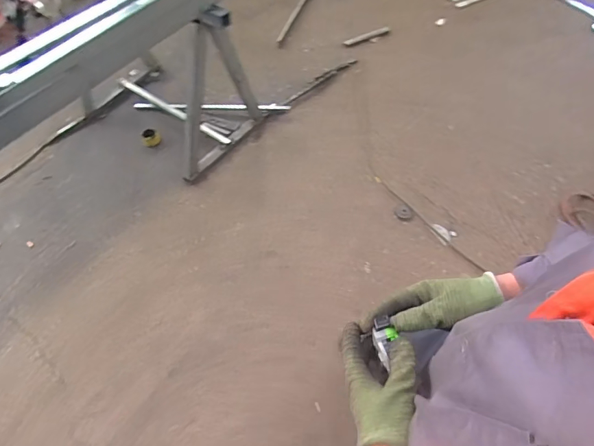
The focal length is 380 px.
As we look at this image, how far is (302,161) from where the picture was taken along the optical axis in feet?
6.651

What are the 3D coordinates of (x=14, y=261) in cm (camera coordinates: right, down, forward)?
(-127.6, 17.2, 174.0)

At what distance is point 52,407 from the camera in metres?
1.390

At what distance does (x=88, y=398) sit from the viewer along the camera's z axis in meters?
1.398

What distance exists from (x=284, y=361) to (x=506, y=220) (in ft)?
4.242

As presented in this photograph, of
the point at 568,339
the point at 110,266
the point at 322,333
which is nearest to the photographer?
the point at 568,339

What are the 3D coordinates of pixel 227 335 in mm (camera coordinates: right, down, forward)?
(-274, 441, 1515)

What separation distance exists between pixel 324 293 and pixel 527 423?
141.1cm

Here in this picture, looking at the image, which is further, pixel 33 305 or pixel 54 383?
pixel 33 305

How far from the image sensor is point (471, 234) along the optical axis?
1850mm

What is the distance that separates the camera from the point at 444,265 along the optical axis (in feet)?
5.693

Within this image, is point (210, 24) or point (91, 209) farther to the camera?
point (91, 209)

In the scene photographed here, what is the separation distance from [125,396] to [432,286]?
1.313m

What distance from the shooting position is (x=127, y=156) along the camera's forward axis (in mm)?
2004

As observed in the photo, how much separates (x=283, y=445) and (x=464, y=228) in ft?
4.137

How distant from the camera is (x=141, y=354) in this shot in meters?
1.466

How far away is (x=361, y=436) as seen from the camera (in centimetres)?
40.8

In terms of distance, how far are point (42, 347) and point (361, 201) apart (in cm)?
149.0

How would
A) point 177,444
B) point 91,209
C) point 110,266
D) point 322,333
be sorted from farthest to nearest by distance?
point 91,209 > point 110,266 > point 322,333 > point 177,444

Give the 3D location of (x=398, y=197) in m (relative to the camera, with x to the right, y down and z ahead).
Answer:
(0.506, -0.125, 1.926)

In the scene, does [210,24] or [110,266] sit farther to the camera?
[110,266]

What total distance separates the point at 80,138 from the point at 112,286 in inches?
34.49

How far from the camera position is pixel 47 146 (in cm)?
217.3
